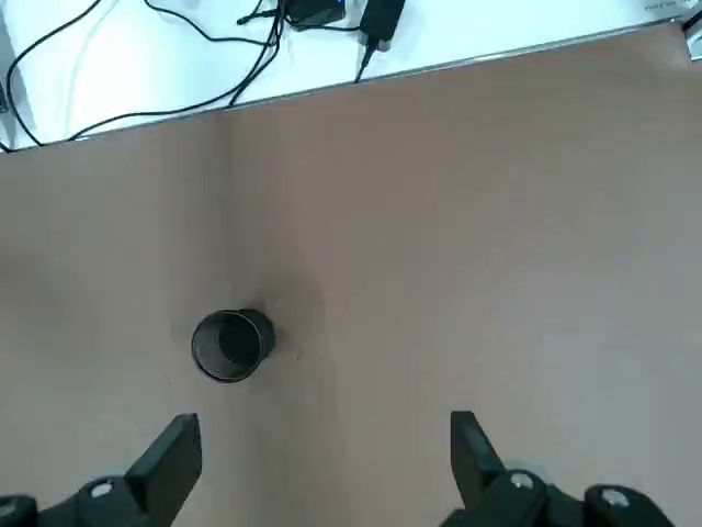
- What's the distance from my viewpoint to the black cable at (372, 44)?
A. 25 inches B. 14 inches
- A
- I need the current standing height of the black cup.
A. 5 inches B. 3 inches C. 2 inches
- B
